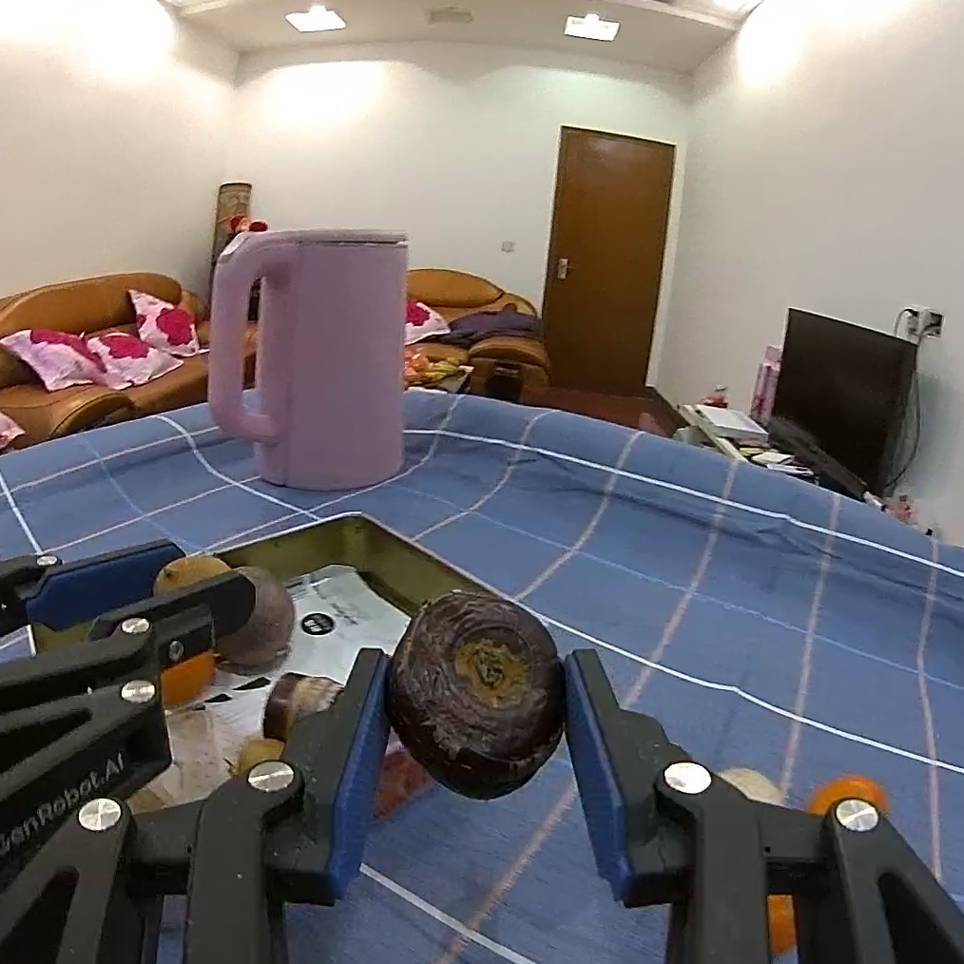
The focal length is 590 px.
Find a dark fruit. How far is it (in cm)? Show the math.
Pixel: (473, 689)
Endpoints: (409, 622), (546, 759)
Size in pixels = √((546 − 409)² + (759 − 622)²) = 194 px
True size ≈ 3.8 cm
Depth = focal length × true size / size in pixels = 590 × 3.8 / 194 = 11.6 cm
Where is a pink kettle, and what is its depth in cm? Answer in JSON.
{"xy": [325, 428], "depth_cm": 45.8}
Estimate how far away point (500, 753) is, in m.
0.10
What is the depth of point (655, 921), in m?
0.16
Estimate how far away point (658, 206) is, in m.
3.78
